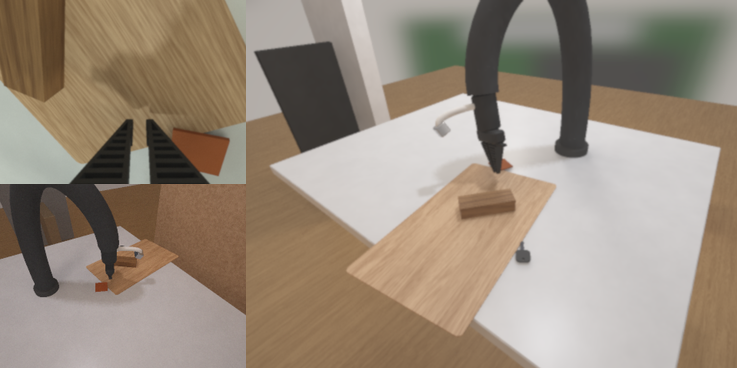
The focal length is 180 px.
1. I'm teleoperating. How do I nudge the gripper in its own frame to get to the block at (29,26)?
0.075 m to the left, 0.076 m up, 0.010 m forward
